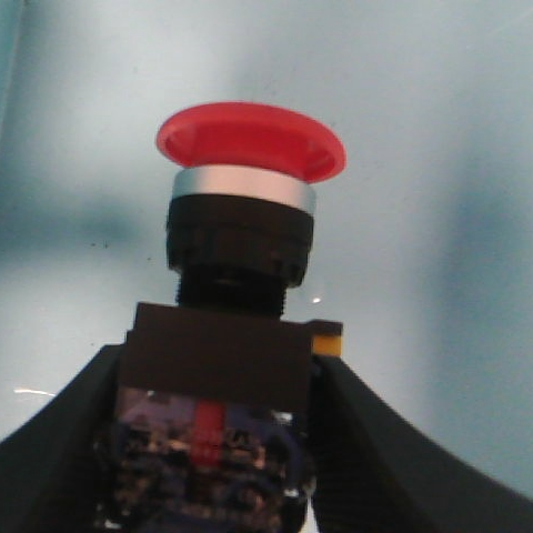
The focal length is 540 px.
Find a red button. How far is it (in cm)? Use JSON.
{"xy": [260, 136], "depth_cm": 10.4}
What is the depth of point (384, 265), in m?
0.21
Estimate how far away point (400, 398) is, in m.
0.21
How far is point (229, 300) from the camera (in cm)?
10.6
